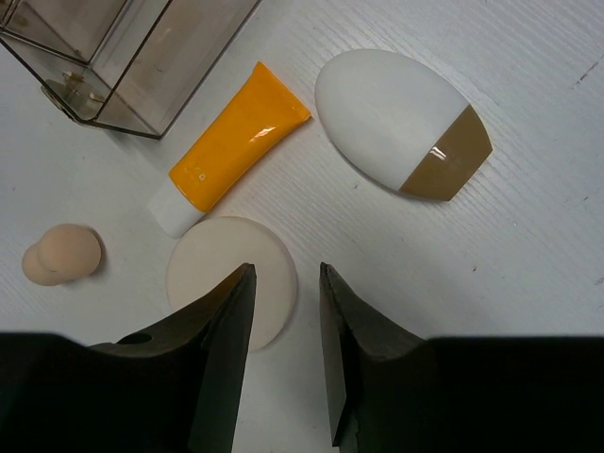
1. Say the depth of the spot at 33,348. Use centimeters.
3.3 cm
2. Any idea how far the spot at 78,238 is from the spot at 445,278 (centimeters)?
23.9 cm
3. Is the spot at 78,238 more than 11 cm from where the picture was taken? (yes/no)
yes
4. What's the depth to the spot at 82,239 (centimeters)?
25.2 cm
5. How far into the scene is the spot at 490,81, counting from the camera (centimeters)?
19.6 cm
6. Relative to the camera, is the spot at 278,278 nearer than the spot at 395,125? (yes/no)
no
7. Tell me how far into the scene the spot at 445,278 sits, measured from the camera. Use centimeters.
21.0 cm
